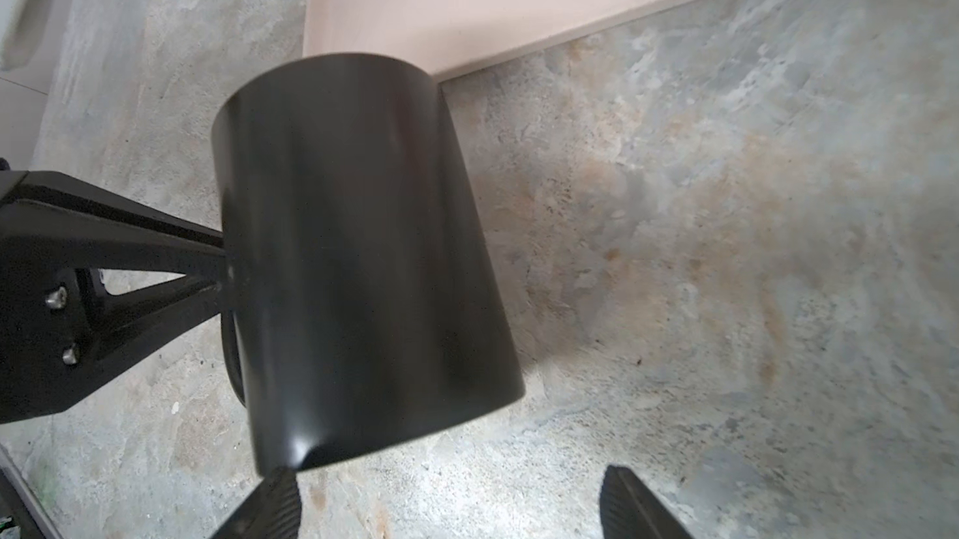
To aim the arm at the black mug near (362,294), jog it 0.025 m to the left and 0.021 m up.
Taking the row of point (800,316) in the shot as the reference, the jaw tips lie below it.
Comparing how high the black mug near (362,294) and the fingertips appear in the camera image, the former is higher.
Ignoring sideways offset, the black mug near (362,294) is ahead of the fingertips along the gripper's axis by 0.038 m.
